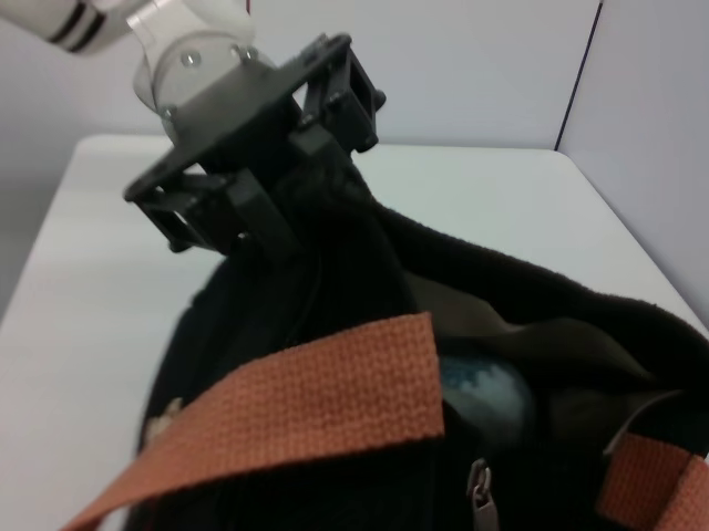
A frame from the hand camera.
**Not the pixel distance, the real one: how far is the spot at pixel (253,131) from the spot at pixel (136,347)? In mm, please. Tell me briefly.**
roughly 334 millimeters

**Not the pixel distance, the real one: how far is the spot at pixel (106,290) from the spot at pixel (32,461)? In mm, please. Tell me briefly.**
roughly 173 millimeters

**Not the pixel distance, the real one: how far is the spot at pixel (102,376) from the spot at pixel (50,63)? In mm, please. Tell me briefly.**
roughly 416 millimeters

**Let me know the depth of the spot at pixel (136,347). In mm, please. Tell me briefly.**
512 millimeters or so.

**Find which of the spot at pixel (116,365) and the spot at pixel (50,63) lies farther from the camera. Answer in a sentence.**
It would be the spot at pixel (50,63).

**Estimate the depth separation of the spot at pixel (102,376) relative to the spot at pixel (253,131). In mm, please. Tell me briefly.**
Approximately 260 millimeters.

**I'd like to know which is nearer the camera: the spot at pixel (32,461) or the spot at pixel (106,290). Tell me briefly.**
Closer: the spot at pixel (32,461)

